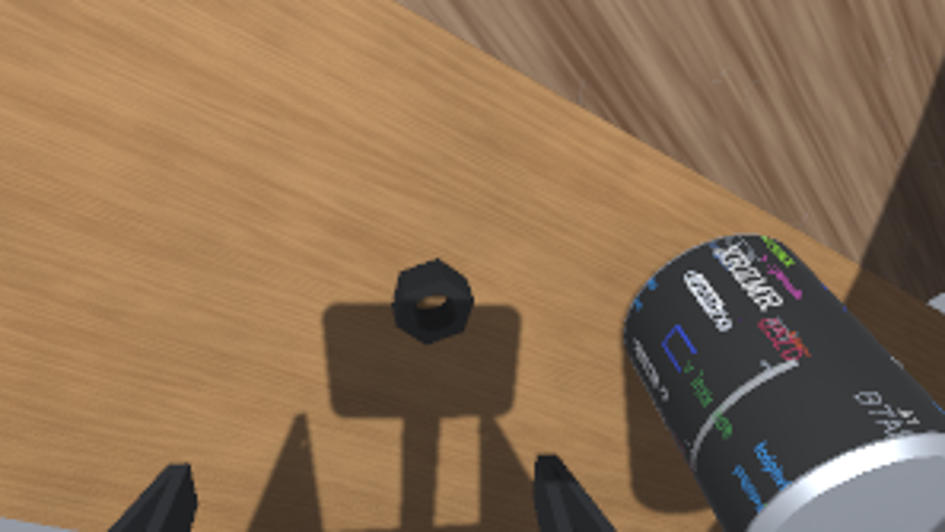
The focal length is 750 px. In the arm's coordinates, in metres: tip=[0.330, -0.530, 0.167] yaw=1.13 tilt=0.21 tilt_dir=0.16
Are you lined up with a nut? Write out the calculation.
Nut: pixel (437, 316)
Going straight down, the gripper lands at: (328, 172)
Error right in the picture ≈ 0.034 m
Error up in the picture ≈ -0.058 m
Picture right, in the arm's axes = (cos(yaw), sin(yaw)) = (cos(1.13), sin(1.13)) = (0.427, 0.904)
Picture up, in the arm's axes = (-sin(yaw), cos(yaw)) = (-0.904, 0.427)
Move = error right × picture right + error up × picture up = 0.034 × (0.427, 0.904) + (-0.058) × (-0.904, 0.427) = (0.067, 0.006) m
Target = tip + move = (0.330, -0.530) + (0.067, 0.006) = (0.397, -0.524) m
Distance to move = √(0.067² + 0.006²) = 0.067 m
Lined up (within 0.02 m)? 0.067 ≥ 0.02, so no
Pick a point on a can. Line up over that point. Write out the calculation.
Can: pixel (797, 418)
Going straight down, the gripper lands at: (328, 172)
Error right in the picture ≈ 0.125 m
Error up in the picture ≈ -0.042 m
Picture right, in the arm's axes = (cos(yaw), sin(yaw)) = (cos(1.13), sin(1.13)) = (0.427, 0.904)
Picture up, in the arm's axes = (-sin(yaw), cos(yaw)) = (-0.904, 0.427)
Move = error right × picture right + error up × picture up = 0.125 × (0.427, 0.904) + (-0.042) × (-0.904, 0.427) = (0.091, 0.095) m
Target = tip + move = (0.330, -0.530) + (0.091, 0.095) = (0.421, -0.435) m
Distance to move = √(0.091² + 0.095²) = 0.132 m
Lined up already (within 0.02 m)? 0.132 ≥ 0.02, so no
